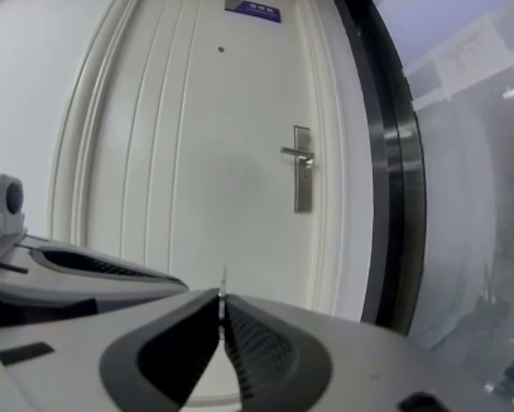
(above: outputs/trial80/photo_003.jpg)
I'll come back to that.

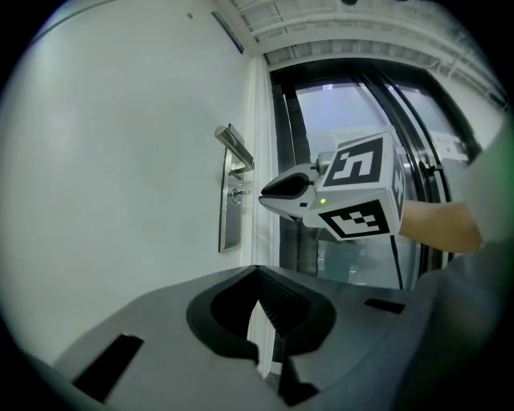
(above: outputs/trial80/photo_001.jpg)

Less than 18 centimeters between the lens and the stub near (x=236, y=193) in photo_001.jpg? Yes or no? no
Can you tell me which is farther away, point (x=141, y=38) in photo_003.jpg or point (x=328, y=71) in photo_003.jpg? point (x=328, y=71) in photo_003.jpg
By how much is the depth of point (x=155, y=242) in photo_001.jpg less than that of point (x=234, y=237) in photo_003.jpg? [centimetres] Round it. 49 centimeters
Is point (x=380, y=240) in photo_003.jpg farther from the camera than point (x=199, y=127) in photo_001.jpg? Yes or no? yes
